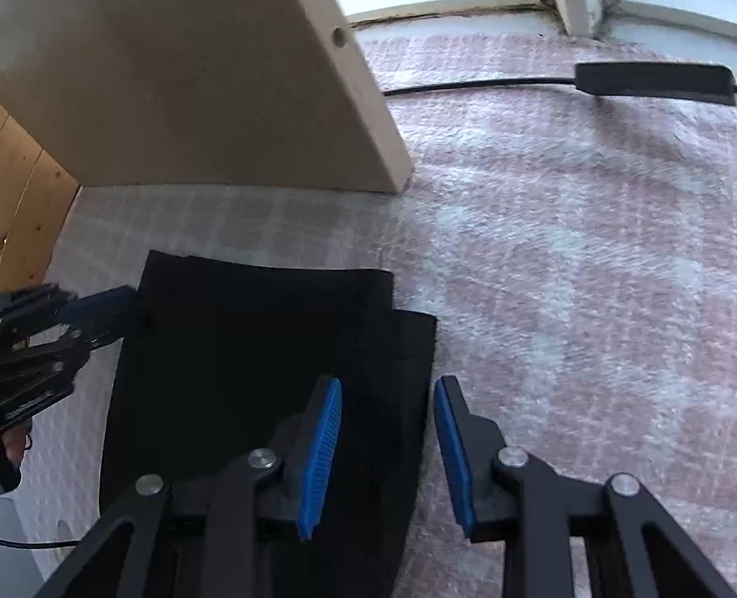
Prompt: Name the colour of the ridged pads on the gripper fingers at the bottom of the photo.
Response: The ridged pads are blue.

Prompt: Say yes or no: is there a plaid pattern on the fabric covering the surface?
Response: Yes, it is plaid.

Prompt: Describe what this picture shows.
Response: A gripper with two fingers hovers over a folded black cloth on a pale checked fabric, with another gripper reaching in from the left, a brown board-like object at the top left and a cable with a dark box at the top right.

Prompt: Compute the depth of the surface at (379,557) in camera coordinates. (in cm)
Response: 11.8 centimetres

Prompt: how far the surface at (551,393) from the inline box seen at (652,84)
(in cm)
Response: 11.6 centimetres

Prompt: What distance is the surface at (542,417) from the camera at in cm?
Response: 9.7 centimetres

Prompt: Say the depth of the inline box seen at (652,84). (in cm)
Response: 9.3 centimetres

